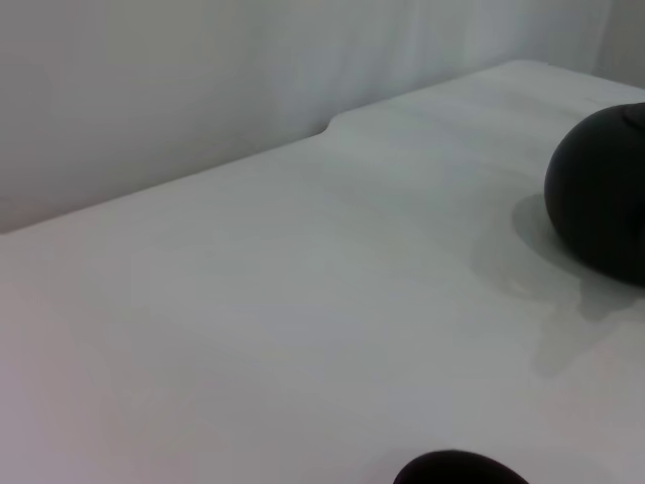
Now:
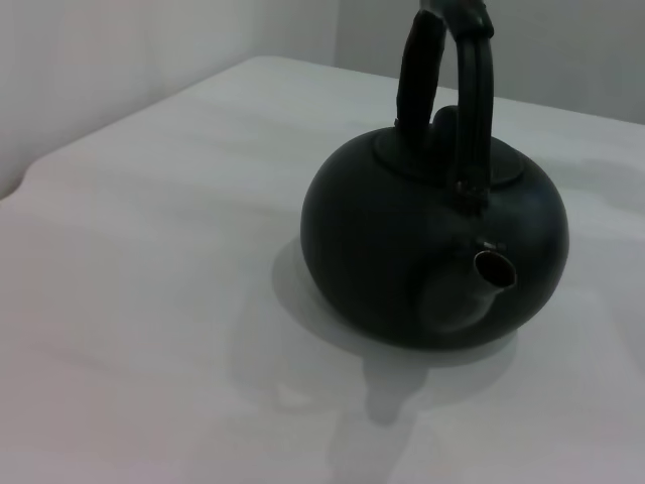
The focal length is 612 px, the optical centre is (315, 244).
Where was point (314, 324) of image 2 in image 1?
[543, 251]
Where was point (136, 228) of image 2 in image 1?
[408, 168]
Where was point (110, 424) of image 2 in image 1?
[387, 272]
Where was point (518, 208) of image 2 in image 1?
out of view
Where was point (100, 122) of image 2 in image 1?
[385, 94]
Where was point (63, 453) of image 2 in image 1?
[357, 280]
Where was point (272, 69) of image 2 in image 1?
[534, 70]
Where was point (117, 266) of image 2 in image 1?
[393, 188]
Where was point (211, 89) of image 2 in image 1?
[476, 80]
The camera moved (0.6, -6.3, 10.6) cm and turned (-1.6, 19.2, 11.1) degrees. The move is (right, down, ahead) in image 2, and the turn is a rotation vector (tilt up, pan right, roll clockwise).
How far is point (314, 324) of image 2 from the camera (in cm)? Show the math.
In image 1: (543, 251)
Lens distortion: small
Corrected for the turn = (543, 251) rotated by (1.6, -19.2, -11.1) degrees = (325, 212)
Disparity in y = 212 - 324 = -112 px
Pixels from centre = 212 - 244 = -32 px
Depth = (focal length * move down - pixels from centre * move ahead) / disparity = (612 * (-6.3) - (-32) * 10.6) / (-112) = (-3855.6 - (-339.2)) / (-112) = -3516.4 / (-112) = 31.4 cm
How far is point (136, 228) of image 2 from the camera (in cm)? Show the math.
In image 1: (408, 168)
Lens distortion: small
Corrected for the turn = (408, 168) rotated by (1.6, -19.2, -11.1) degrees = (184, 153)
Disparity in y = 153 - 228 = -75 px
Pixels from centre = 153 - 244 = -91 px
Depth = (focal length * move down - pixels from centre * move ahead) / disparity = (612 * (-6.3) - (-91) * 10.6) / (-75) = (-3855.6 - (-964.6)) / (-75) = -2891 / (-75) = 38.5 cm
